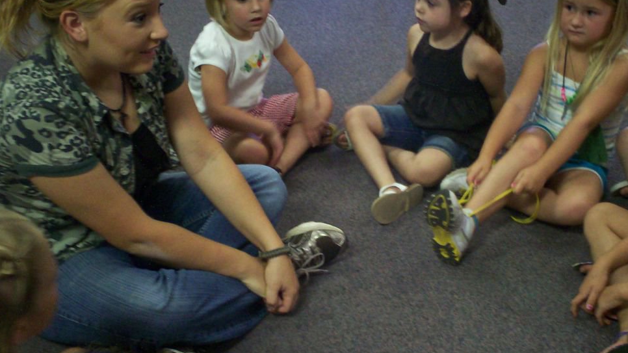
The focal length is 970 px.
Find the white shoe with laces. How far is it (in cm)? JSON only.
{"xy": [449, 226], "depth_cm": 222.0}
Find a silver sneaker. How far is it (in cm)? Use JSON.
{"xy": [314, 246], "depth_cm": 222.3}
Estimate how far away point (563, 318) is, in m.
2.143
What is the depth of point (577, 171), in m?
2.393
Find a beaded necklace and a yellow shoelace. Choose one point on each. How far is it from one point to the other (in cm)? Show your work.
Beaded necklace: at (563, 88), depth ~ 238.2 cm
Yellow shoelace: at (495, 199), depth ~ 232.1 cm
Difference in the image plane ~ 32.6 cm
Depth difference = 238.2 - 232.1 = 6.1 cm
Distance = sqrt(difference in the image plane**2 + depth difference**2) = sqrt(32.6**2 + 6.1**2) = 33.2 cm
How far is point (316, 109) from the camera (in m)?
2.606
